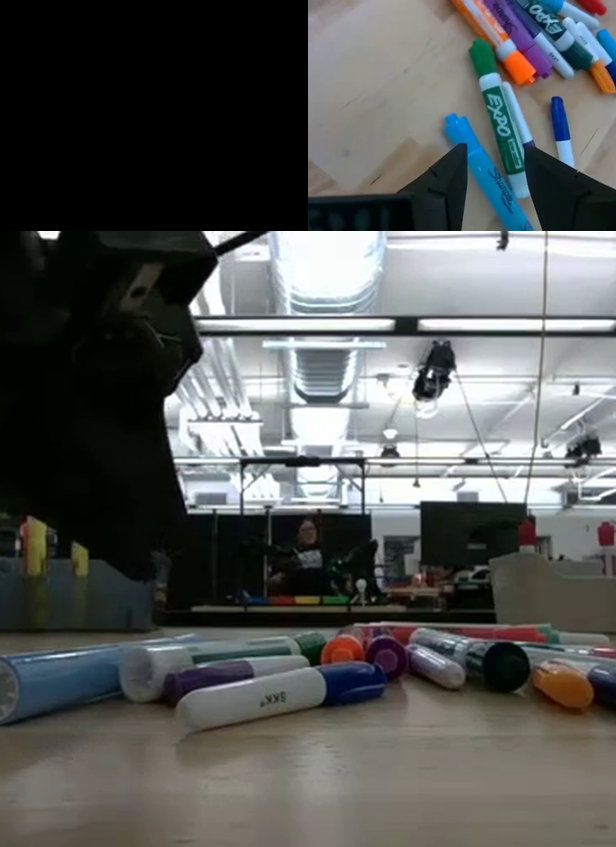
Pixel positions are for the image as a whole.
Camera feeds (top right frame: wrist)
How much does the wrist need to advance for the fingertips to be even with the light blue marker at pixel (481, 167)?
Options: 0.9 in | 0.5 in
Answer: 0.9 in
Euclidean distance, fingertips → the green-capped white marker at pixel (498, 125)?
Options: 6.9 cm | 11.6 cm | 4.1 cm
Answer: 4.1 cm
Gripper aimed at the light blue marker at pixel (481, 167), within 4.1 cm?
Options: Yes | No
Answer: Yes
